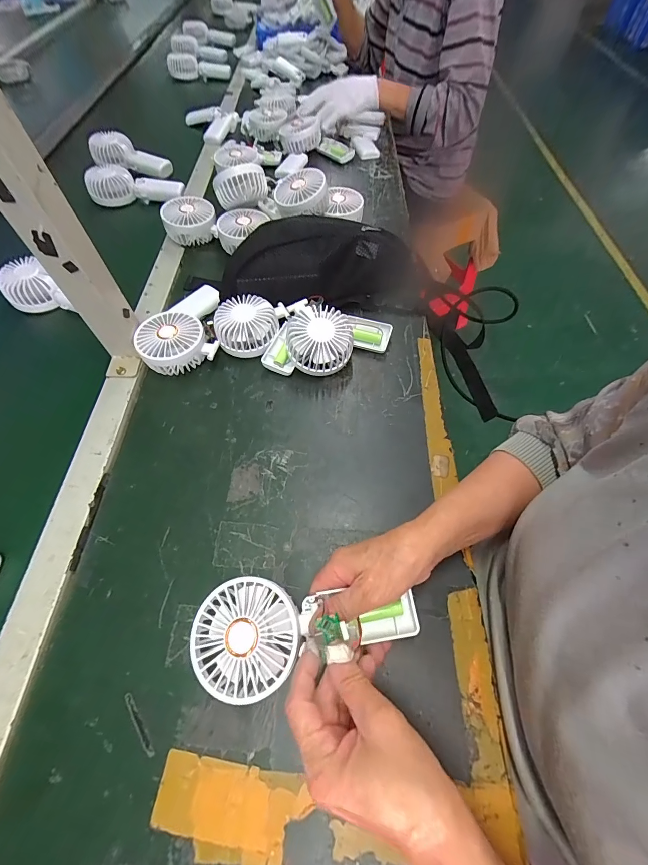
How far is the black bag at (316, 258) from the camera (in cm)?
51.9
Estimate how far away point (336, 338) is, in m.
0.433
